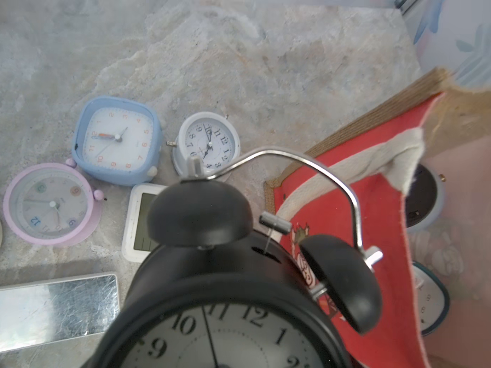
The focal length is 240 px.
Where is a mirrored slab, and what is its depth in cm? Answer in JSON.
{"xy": [22, 314], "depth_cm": 23.9}
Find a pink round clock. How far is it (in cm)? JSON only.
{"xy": [50, 204], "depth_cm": 25.7}
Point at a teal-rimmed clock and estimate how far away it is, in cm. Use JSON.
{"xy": [431, 297], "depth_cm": 28.3}
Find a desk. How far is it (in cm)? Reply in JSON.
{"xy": [224, 54], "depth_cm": 38.0}
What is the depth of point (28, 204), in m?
0.256
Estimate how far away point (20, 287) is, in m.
0.239
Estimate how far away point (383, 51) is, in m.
0.482
